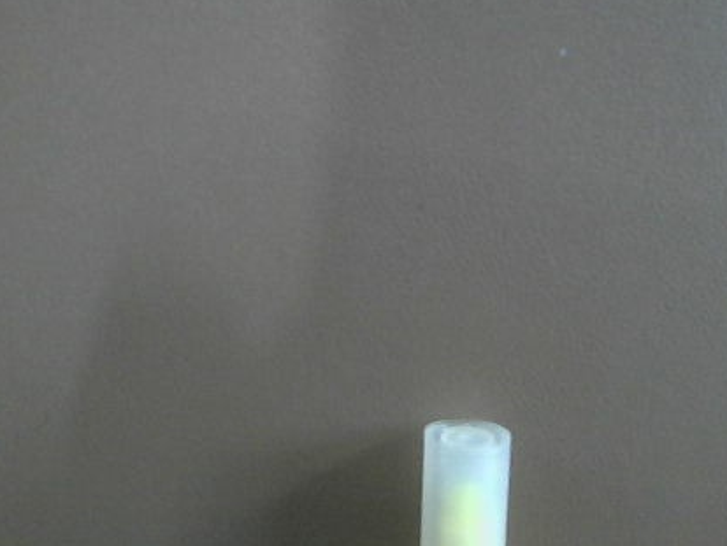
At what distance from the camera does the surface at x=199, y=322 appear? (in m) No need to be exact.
Looks like 0.15 m.

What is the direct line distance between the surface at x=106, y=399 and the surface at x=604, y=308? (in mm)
Approximately 95 mm.

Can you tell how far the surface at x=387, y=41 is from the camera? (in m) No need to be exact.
0.14 m.

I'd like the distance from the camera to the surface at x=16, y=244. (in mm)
I'd say 151 mm.

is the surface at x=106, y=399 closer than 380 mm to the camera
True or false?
True

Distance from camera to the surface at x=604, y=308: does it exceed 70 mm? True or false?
True

